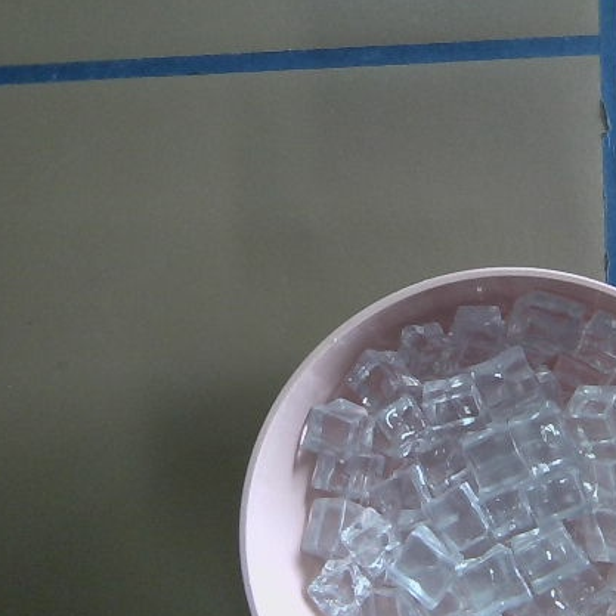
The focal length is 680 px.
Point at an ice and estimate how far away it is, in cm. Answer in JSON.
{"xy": [341, 587], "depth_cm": 29.8}
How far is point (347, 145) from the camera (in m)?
0.355
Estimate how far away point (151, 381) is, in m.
0.361
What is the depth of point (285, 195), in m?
0.357
